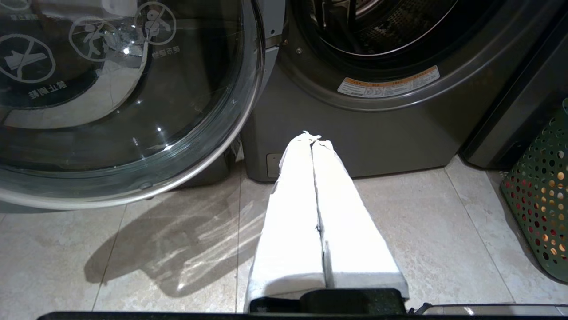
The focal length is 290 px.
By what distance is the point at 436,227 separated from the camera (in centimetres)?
80.2

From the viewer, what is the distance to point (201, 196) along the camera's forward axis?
2.819ft

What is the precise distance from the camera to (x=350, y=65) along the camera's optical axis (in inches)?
24.66

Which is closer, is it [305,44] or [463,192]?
[305,44]

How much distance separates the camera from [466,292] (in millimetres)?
692

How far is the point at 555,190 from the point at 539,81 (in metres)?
0.26

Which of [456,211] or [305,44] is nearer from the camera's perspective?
[305,44]

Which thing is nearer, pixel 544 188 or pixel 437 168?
pixel 544 188

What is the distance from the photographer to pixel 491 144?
84.9 centimetres

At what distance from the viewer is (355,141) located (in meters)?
0.76

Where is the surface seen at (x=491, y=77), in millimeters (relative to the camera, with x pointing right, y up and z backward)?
(482, 198, -658)

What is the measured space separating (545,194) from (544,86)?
0.858 ft

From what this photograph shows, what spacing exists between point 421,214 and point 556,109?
42.0cm

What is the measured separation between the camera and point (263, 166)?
81.6 centimetres

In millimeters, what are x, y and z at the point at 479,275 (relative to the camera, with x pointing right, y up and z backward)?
(495, -284, -718)

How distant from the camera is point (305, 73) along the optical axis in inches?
24.62

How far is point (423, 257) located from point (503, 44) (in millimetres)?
528

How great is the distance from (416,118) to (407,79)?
10.5 cm

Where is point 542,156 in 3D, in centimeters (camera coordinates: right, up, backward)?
(64.8, 1.7, -71.2)

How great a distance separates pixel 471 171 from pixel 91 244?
3.759ft

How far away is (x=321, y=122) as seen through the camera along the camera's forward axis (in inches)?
27.49
